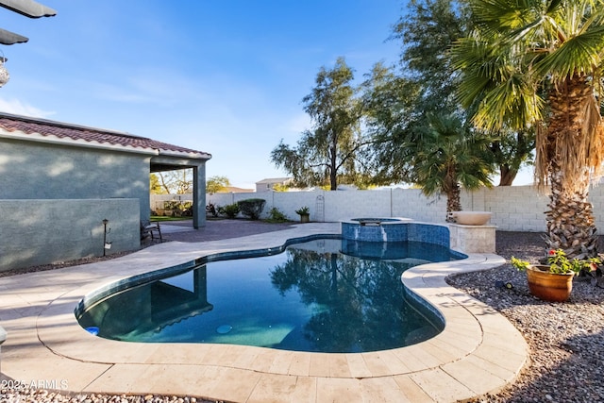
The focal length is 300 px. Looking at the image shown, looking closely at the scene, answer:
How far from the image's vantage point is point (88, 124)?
1460 cm

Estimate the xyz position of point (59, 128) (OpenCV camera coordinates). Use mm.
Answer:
(-9448, -2836, 11711)

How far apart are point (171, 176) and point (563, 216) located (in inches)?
1683

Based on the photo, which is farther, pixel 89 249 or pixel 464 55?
pixel 89 249

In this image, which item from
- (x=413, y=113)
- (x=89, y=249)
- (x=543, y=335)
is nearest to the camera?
(x=543, y=335)

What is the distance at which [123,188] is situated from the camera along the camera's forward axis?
11.4 metres

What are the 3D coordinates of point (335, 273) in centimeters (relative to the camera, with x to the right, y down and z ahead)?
(90, 193, 809)

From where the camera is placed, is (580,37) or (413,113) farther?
(413,113)

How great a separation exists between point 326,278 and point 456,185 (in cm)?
753

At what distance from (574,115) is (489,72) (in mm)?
2011

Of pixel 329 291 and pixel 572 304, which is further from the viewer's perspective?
pixel 329 291

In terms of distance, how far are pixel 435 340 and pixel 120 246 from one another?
8996mm

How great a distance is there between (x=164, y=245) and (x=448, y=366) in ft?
31.0

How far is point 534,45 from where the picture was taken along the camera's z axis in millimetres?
6527

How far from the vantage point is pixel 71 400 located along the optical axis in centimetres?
248

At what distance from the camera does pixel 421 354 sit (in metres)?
3.21

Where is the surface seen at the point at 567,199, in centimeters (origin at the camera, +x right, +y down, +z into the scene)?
(575, -4, 650)

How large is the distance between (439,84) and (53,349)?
16.2 meters

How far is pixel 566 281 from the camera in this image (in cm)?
463

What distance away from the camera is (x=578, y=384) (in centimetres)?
265

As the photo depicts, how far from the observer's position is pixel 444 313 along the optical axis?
4297 mm

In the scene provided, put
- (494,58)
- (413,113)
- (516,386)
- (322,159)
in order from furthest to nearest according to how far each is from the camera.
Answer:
(322,159) > (413,113) > (494,58) > (516,386)

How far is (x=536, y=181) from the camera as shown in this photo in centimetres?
699
